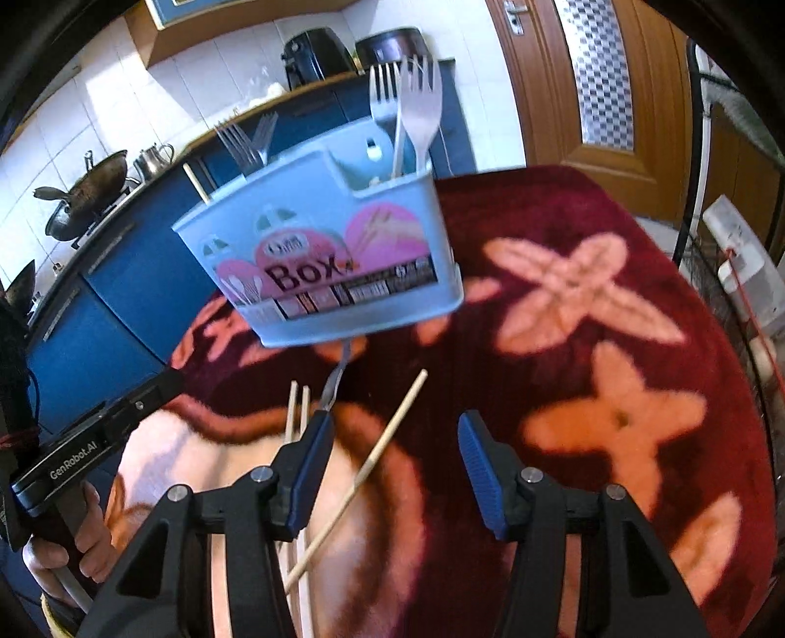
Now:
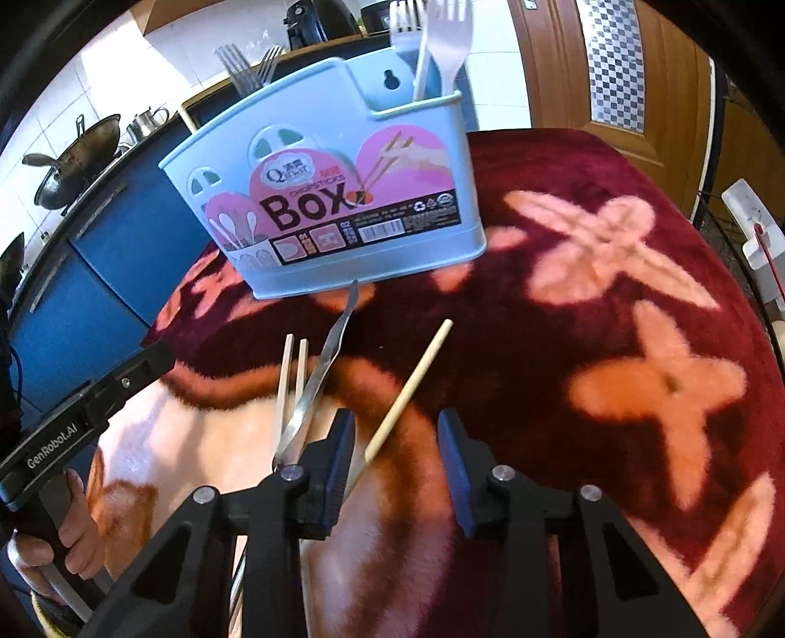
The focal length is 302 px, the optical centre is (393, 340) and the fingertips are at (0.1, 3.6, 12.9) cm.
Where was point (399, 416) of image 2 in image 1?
[382, 451]
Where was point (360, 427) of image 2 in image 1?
[351, 461]
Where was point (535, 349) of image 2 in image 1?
[497, 394]
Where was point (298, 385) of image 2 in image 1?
[302, 425]
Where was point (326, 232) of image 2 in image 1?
[322, 294]
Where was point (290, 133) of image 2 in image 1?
[286, 212]
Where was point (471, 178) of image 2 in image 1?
[446, 242]
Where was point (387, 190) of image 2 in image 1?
[371, 258]
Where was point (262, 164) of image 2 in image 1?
[265, 239]
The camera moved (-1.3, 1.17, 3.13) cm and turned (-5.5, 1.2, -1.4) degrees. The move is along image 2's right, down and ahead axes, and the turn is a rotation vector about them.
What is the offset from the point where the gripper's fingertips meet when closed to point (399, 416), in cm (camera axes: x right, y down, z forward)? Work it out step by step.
Same point in image 1: (382, 451)
Lens distortion: small
Corrected for the turn = (382, 451) rotated by (5.5, -1.2, 1.4) degrees = (374, 419)
Shift in x = 374 − 399 = -25 px
Pixels from centre = 374 − 393 = -19 px
Depth = (focal length × move right − pixels from centre × move ahead) ÷ shift = (302 × (-1.3) − (-19) × 3.13) ÷ (-25) = (-392.6 − (-59.47)) ÷ (-25) = -333.13 ÷ (-25) = 13.3 cm
Right of the camera = (x − centre x) × depth ÷ focal length = (399 − 393) × 13.3 ÷ 302 = 0.3 cm
Down from the camera = (y − centre y) × depth ÷ focal length = (416 − 340) × 13.3 ÷ 302 = 3.3 cm
From the fingertips = (right, down, depth) − fingertips = (0.3, 3.3, 13.3) − (0.1, 3.6, 12.9) = (0.2, -0.3, 0.4) cm
Would the fingertips close on that exact spot? maybe
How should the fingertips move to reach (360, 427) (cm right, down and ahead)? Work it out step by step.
Same point in image 1: (351, 461)
Lens distortion: too large to triangulate
Estimated depth ≈ 13.2 cm
Right of the camera = (x − centre x) × depth ÷ focal length = (360 − 393) × 13.2 ÷ 302 = -1.4 cm
Down from the camera = (y − centre y) × depth ÷ focal length = (427 − 340) × 13.2 ÷ 302 = 3.8 cm
From the fingertips = (right, down, depth) − fingertips = (-1.4, 3.8, 13.2) − (0.1, 3.6, 12.9) = (-1.5, 0.2, 0.3) cm
Would the fingertips close on that exact spot? yes
